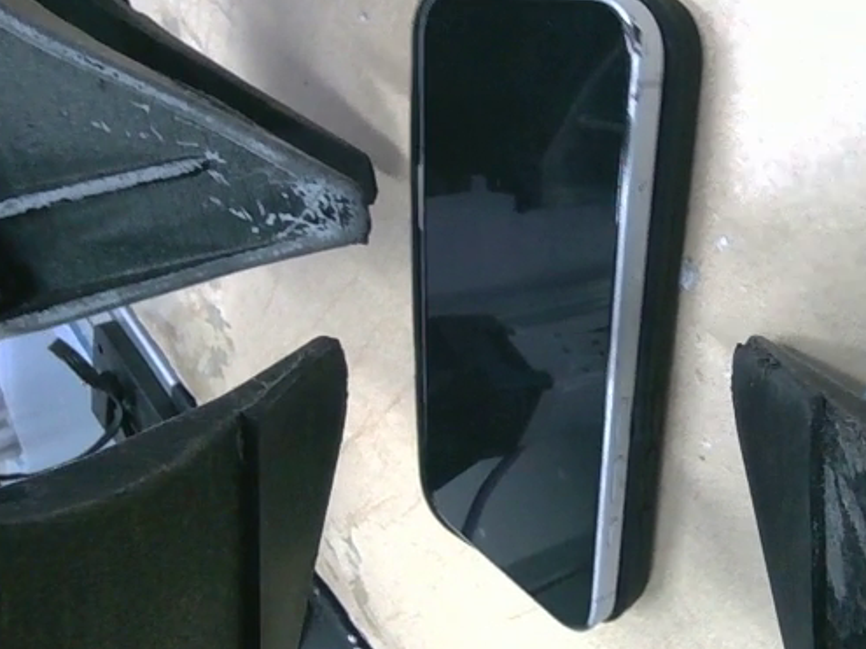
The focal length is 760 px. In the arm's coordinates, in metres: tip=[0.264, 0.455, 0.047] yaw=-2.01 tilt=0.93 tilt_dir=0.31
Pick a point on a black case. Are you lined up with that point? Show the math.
Black case: pixel (676, 160)
Spot straight below the gripper: (597, 329)
Offset right in the picture ≈ 0.014 m
Offset up in the picture ≈ 0.036 m
Picture right, in the arm's axes = (cos(yaw), sin(yaw)) = (cos(-2.01), sin(-2.01)) = (-0.425, -0.905)
Picture up, in the arm's axes = (-sin(yaw), cos(yaw)) = (0.905, -0.425)
Move = offset right * picture right + offset up * picture up = 0.014 * (-0.425, -0.905) + 0.036 * (0.905, -0.425) = (0.027, -0.028) m
Goal = tip + move = (0.264, 0.455) + (0.027, -0.028) = (0.291, 0.427) m
Length of the move = sqrt(0.027^2 + (-0.028)^2) = 0.039 m
Lined up (within 0.02 m)? 0.039 >= 0.02, so no
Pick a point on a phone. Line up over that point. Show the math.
Phone: pixel (527, 244)
Spot straight below the gripper: (597, 329)
Offset right in the picture ≈ -0.021 m
Offset up in the picture ≈ 0.016 m
Picture right, in the arm's axes = (cos(yaw), sin(yaw)) = (cos(-2.01), sin(-2.01)) = (-0.425, -0.905)
Picture up, in the arm's axes = (-sin(yaw), cos(yaw)) = (0.905, -0.425)
Move = offset right * picture right + offset up * picture up = -0.021 * (-0.425, -0.905) + 0.016 * (0.905, -0.425) = (0.023, 0.012) m
Goal = tip + move = (0.264, 0.455) + (0.023, 0.012) = (0.287, 0.467) m
Length of the move = sqrt(0.023^2 + 0.012^2) = 0.026 m
Lined up before the move (within 0.02 m)? 0.026 >= 0.02, so no
